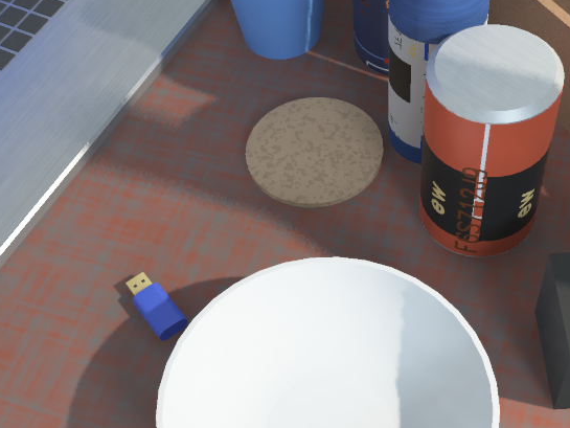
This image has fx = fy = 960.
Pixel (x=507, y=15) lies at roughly 58.8 cm from the camera.
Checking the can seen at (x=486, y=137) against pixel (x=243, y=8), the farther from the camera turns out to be pixel (x=243, y=8).
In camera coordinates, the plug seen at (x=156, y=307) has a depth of 53.0 cm.
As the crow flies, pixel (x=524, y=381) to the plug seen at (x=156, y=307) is 20.2 cm.
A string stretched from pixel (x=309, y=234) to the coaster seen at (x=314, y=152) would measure 6.0 cm.
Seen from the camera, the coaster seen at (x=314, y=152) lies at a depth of 59.3 cm.
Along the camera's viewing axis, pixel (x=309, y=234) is 56.2 cm out.
